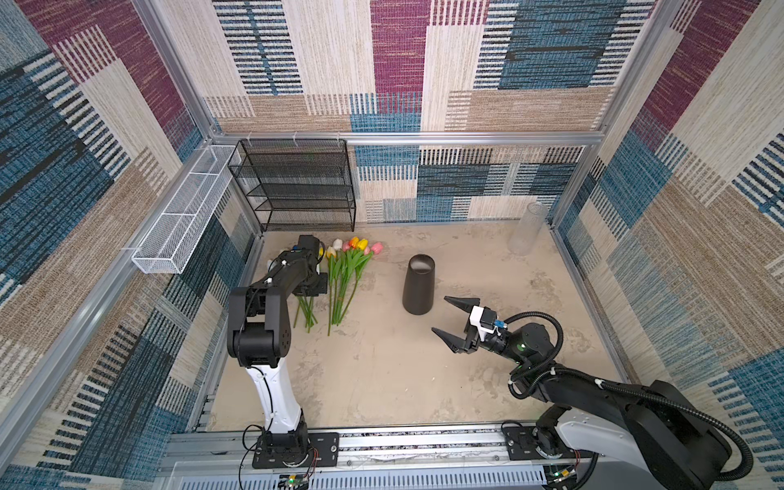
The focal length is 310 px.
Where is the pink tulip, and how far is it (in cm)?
(377, 248), 112.8 cm
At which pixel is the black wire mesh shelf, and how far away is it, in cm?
(290, 189), 113.9 cm
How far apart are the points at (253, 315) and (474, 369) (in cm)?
60.9
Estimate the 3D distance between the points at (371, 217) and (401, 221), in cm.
12.3
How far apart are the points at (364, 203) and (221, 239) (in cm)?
50.6
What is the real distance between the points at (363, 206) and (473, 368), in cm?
70.1
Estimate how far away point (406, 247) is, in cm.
117.7
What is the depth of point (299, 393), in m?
0.83
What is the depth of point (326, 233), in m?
1.21
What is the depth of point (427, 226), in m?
1.27
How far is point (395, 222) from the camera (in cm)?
127.8
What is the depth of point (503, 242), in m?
1.19
